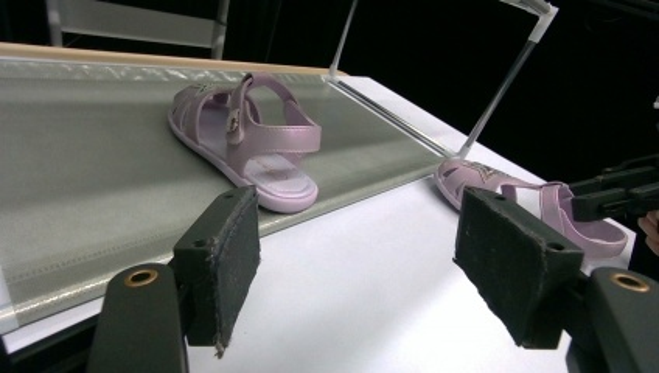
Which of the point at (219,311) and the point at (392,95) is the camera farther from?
point at (392,95)
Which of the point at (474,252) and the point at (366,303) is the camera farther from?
point at (366,303)
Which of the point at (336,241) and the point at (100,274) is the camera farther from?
point at (336,241)
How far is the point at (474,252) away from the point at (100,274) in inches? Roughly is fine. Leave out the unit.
7
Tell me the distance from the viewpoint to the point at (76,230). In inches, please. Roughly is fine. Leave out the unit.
7
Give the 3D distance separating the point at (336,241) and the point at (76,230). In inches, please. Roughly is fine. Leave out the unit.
6
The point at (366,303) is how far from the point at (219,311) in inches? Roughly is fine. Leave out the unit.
6
